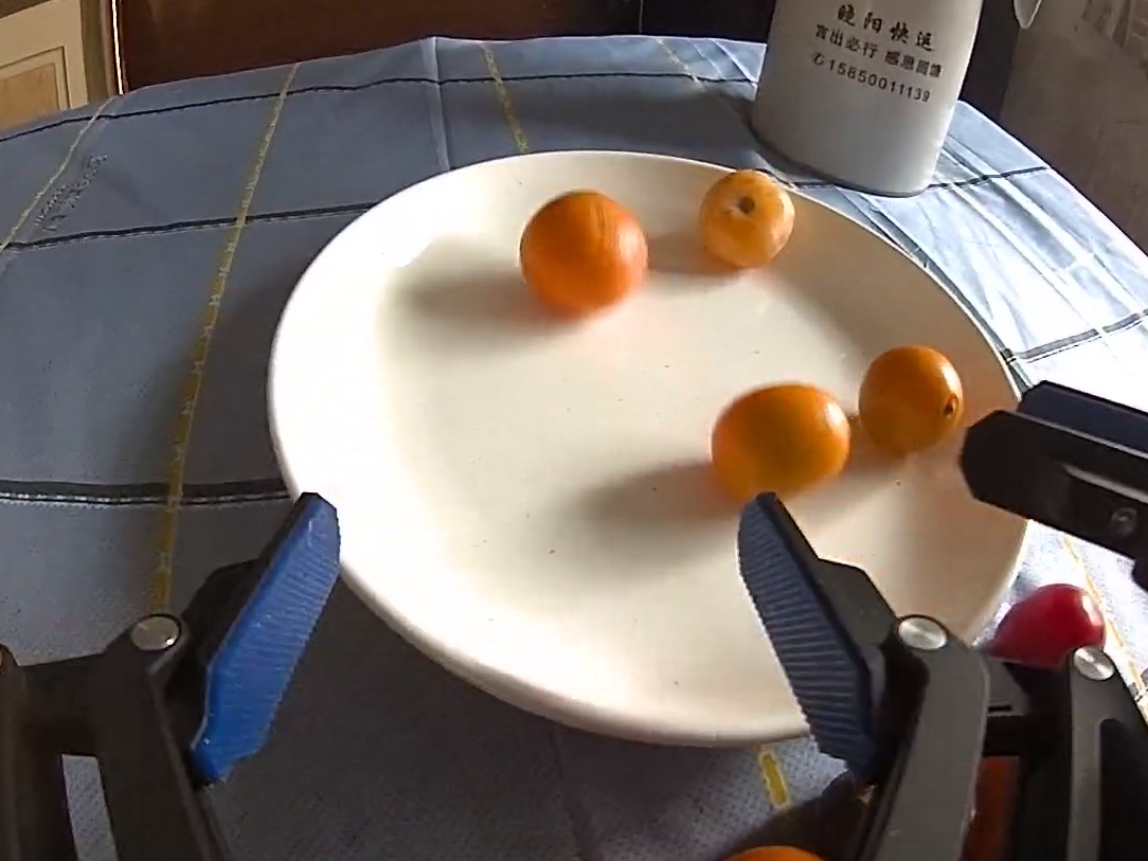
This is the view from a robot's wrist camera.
1. what move in the camera's directions, left/right, up/down and forward/back, gets the big orange located at (585, 245) to where the white plate located at (537, 521) is?
[A] 1.7 cm to the left, 8.5 cm down, 4.5 cm back [B] 1.7 cm to the left, 8.5 cm up, 4.5 cm back
A
2. Quick check: is the big orange located at (585, 245) too wide for fingers that open to 2 cm?
[A] No [B] Yes
B
